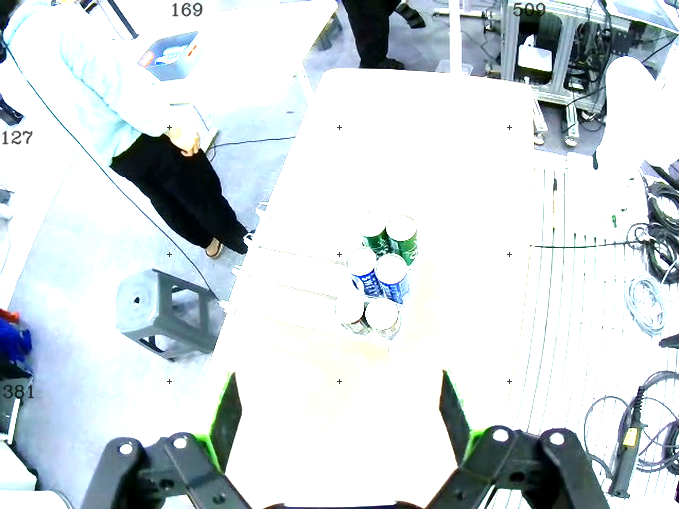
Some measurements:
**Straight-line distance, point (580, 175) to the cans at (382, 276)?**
~64.0 centimetres

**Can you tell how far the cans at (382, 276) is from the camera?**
~60.9 centimetres

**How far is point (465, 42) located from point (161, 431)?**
~299.0 centimetres

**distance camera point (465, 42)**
~226.4 centimetres

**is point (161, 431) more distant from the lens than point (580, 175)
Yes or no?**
Yes

